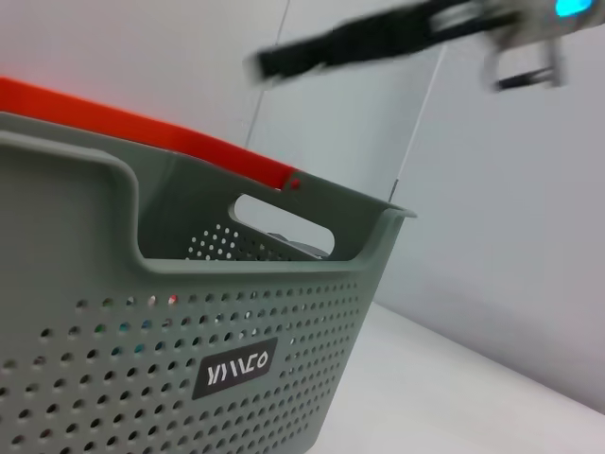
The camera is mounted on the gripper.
[request] What's the extra depth of pixel (x=519, y=365) beyond pixel (x=335, y=203)? Give it in cm. Leave out the unit.
[reply] 39.4
[request] Tell me how far into the scene pixel (x=486, y=198) sits, measured from the camera. Give it in cm. Leave out the unit.
[reply] 88.0
[request] What depth would a depth sensor at the camera report for pixel (x=121, y=428)? Give it in cm. Leave out the unit.
[reply] 23.7
[request] the depth at pixel (x=44, y=331)? Give it in cm. Leave out the unit.
[reply] 19.4
[request] Need to know the nearer one: pixel (x=357, y=134) or pixel (x=249, y=125).
[reply] pixel (x=249, y=125)
[request] Pixel (x=519, y=365) from pixel (x=335, y=203), distance? Give it in cm. Leave out the unit.
[reply] 54.1
[request] Based on this photo, what's the distance between pixel (x=249, y=125) and pixel (x=121, y=428)? Give it in cm. Leave out the unit.
[reply] 42.8
